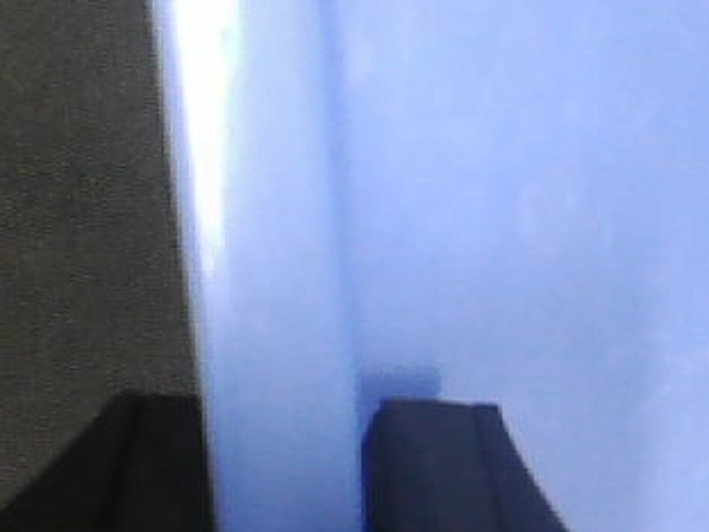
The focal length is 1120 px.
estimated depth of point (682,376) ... 15.9 centimeters
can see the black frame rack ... nope
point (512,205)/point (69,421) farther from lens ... point (69,421)
